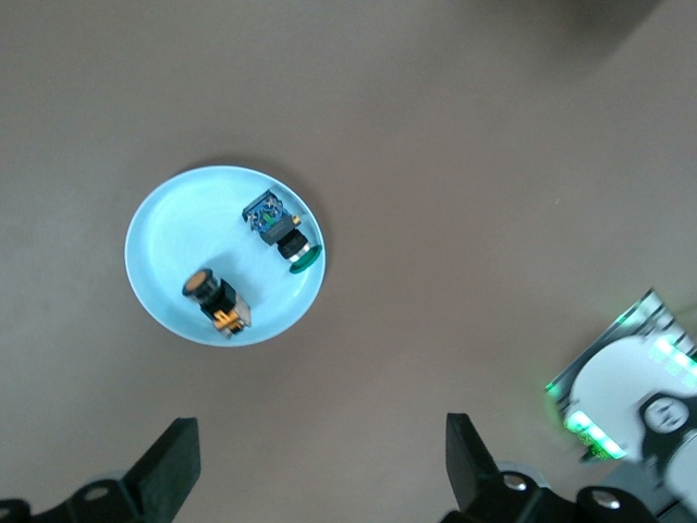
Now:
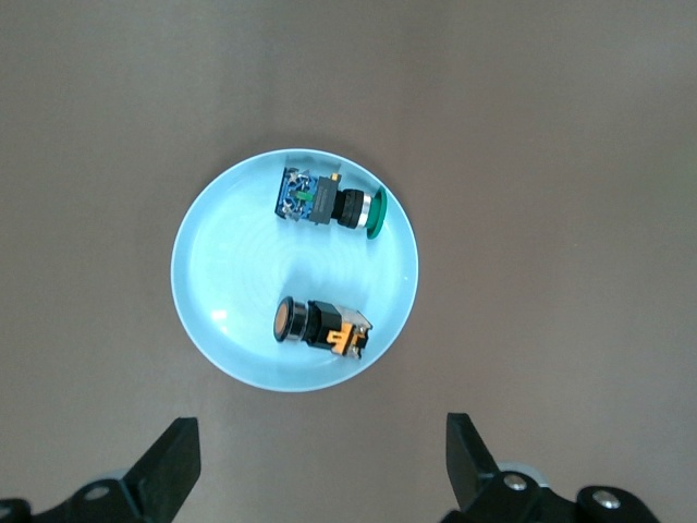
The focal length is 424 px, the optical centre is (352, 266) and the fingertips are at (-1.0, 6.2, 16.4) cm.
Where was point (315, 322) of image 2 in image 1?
[216, 299]
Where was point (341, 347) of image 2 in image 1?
[221, 324]
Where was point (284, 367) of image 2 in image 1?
[173, 308]
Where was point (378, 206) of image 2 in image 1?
[310, 256]
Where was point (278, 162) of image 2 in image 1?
[266, 183]
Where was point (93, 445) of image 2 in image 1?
out of view
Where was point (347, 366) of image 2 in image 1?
[216, 337]
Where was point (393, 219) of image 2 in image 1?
[314, 270]
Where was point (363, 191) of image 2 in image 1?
[308, 240]
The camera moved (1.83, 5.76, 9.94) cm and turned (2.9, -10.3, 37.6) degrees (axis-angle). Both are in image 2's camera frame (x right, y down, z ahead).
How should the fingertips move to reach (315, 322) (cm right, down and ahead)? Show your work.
Match in image 1: (216, 299)
Lens distortion: small
Without the rotation = (216, 299) rotated by (-2.9, 10.3, -37.6) degrees = (344, 369)
Disparity in y = 369 - 322 = 47 px
Pixels from centre = 369 - 266 = 103 px
Depth = (focal length * move down - pixels from centre * move ahead) / disparity = (424 * 5.76 - 103 * 9.94) / 47 = (2442.24 - 1023.82) / 47 = 1418.42 / 47 = 30.2 cm
Right of the camera = (x - centre x) * depth / focal length = (315 - 352) * 30.2 / 424 = -2.6 cm
Down from the camera = (y - centre y) * depth / focal length = (322 - 266) * 30.2 / 424 = 4.0 cm
From the fingertips = (right, down, depth) - fingertips = (-2.6, 4.0, 30.2) - (-1.0, 6.2, 16.4) = (-1.6, -2.2, 13.8) cm
Between the fingers? no
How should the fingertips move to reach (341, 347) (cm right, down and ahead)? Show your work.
Match in image 1: (221, 324)
Lens distortion: small
Without the rotation = (221, 324) rotated by (-2.9, 10.3, -37.6) degrees = (362, 386)
Disparity in y = 386 - 347 = 39 px
Pixels from centre = 386 - 266 = 120 px
Depth = (focal length * move down - pixels from centre * move ahead) / disparity = (424 * 5.76 - 120 * 9.94) / 39 = (2442.24 - 1192.8) / 39 = 1249.44 / 39 = 32.0 cm
Right of the camera = (x - centre x) * depth / focal length = (341 - 352) * 32.0 / 424 = -0.8 cm
Down from the camera = (y - centre y) * depth / focal length = (347 - 266) * 32.0 / 424 = 6.1 cm
From the fingertips = (right, down, depth) - fingertips = (-0.8, 6.1, 32.0) - (-1.0, 6.2, 16.4) = (0.2, -0.1, 15.6) cm
Between the fingers? no
